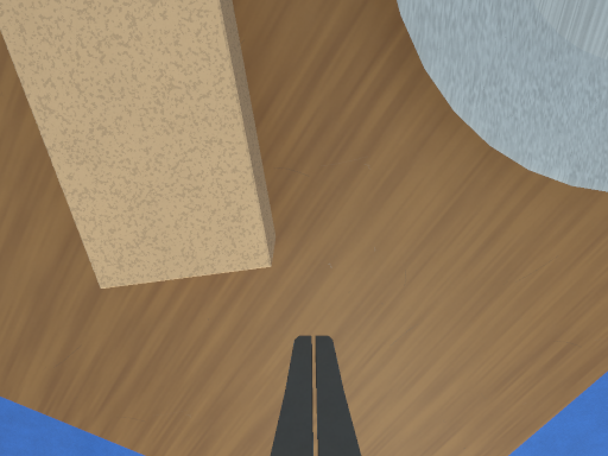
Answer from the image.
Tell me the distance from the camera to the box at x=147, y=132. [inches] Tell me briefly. About 5.9 inches from the camera.
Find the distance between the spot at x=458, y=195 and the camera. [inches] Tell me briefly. 7.7 inches.
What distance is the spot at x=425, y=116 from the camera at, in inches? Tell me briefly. About 7.1 inches.
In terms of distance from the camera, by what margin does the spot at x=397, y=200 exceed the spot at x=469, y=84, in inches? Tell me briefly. Approximately 1.5 inches.
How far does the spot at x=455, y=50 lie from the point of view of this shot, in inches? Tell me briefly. The depth is 6.0 inches.
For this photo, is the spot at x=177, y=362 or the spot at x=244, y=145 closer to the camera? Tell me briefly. The spot at x=244, y=145, it seems.
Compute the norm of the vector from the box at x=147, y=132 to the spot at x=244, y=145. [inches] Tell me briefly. 1.4 inches or so.
